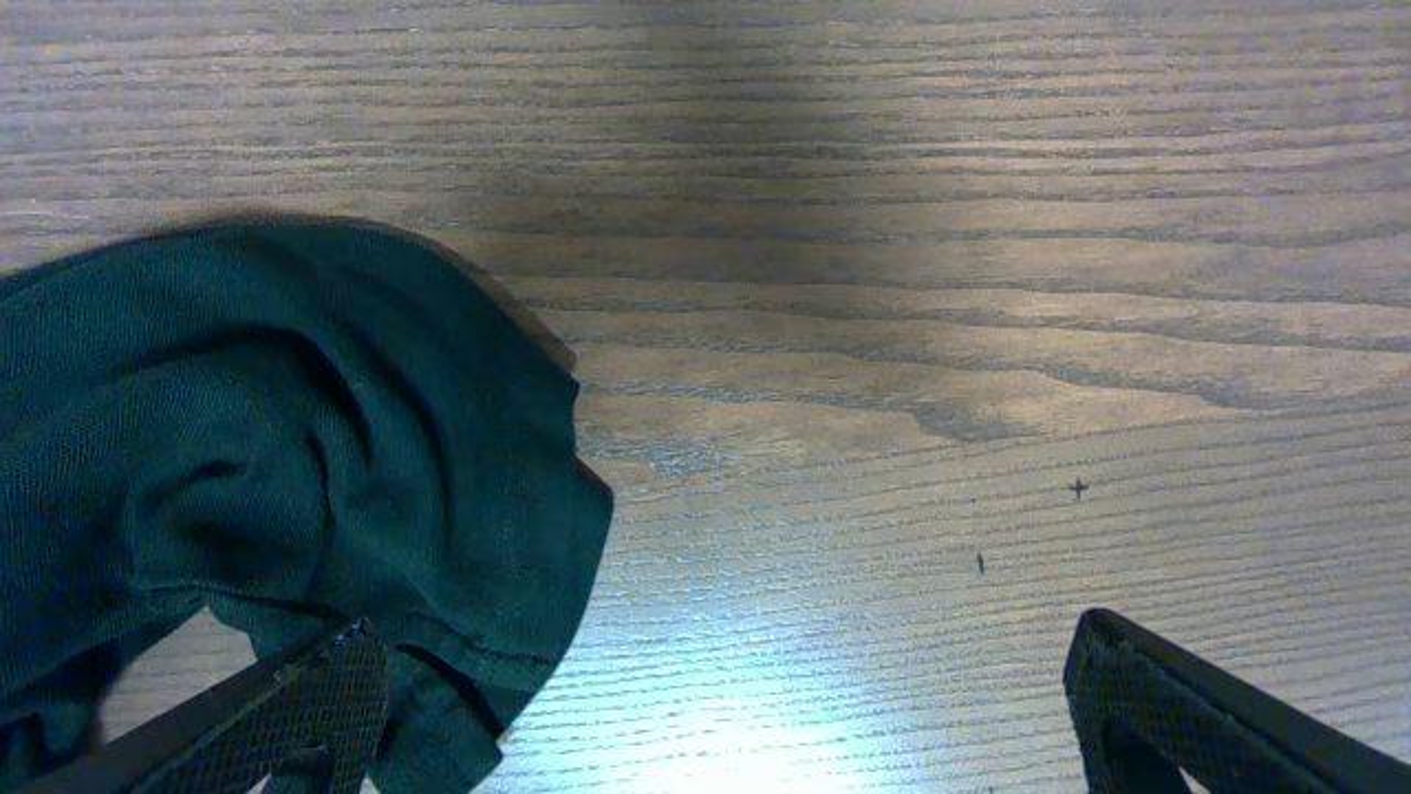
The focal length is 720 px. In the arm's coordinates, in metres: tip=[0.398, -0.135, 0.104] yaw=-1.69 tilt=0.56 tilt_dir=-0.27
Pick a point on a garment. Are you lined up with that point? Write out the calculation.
Garment: at (292, 462)
Where the gripper would land: (669, 553)
Error right in the image ≈ -0.095 m
Error up in the image ≈ 0.025 m
Image right, in the arm's axes = (cos(yaw), sin(yaw)) = (cos(-1.69), sin(-1.69)) = (-0.119, -0.993)
Image up, in the arm's axes = (-sin(yaw), cos(yaw)) = (0.993, -0.119)
Move = error right × image right + error up × image up = -0.095 × (-0.119, -0.993) + 0.025 × (0.993, -0.119) = (0.036, 0.091) m
Target = tip + move = (0.398, -0.135) + (0.036, 0.091) = (0.434, -0.044) m
Distance to move = √(0.036² + 0.091²) = 0.098 m
Lined up (within 0.02 m)? 0.098 ≥ 0.02, so no
